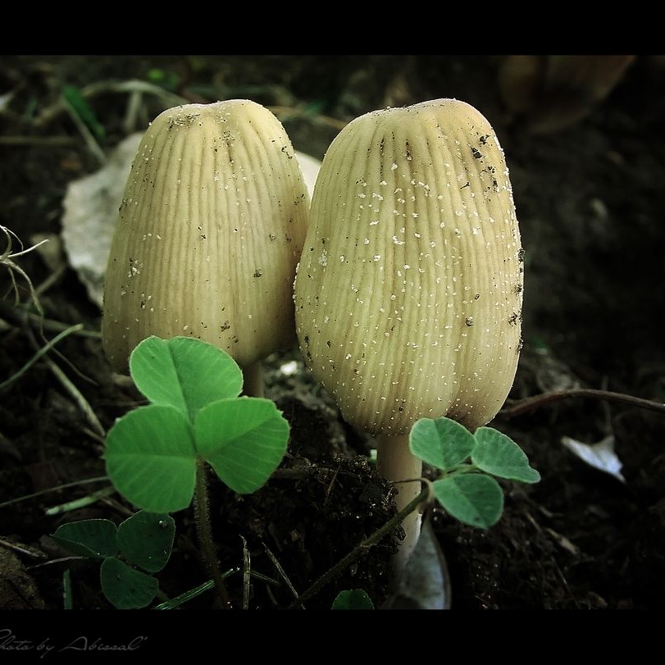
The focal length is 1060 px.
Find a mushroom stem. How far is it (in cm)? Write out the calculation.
Pixel: (407, 491)
Opposite edges: (396, 435), (403, 571)
Span in the image = √((403 − 396)² + (571 − 435)²) = 136 px
True span ≈ 1.3 cm
Distance = focal length × true span / span in the image = 1060 × 1.3 / 136 = 10.1 cm
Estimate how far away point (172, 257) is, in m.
0.095
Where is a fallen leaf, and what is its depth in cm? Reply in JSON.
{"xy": [597, 454], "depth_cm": 12.3}
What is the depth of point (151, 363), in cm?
8.9
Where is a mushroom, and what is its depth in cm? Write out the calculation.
Pixel: (412, 280)
Opposite edges: (399, 568), (419, 106)
Span in the image = √((419 − 399)² + (568 − 106)²) = 462 px
True span ≈ 4.0 cm
Distance = focal length × true span / span in the image = 1060 × 4.0 / 462 = 9.2 cm
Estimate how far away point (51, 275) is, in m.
0.139
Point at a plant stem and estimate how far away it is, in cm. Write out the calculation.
Pixel: (207, 531)
Opposite edges: (197, 461), (225, 608)
Span in the image = √((225 − 197)² + (608 − 461)²) = 150 px
True span ≈ 1.3 cm
Distance = focal length × true span / span in the image = 1060 × 1.3 / 150 = 9.2 cm
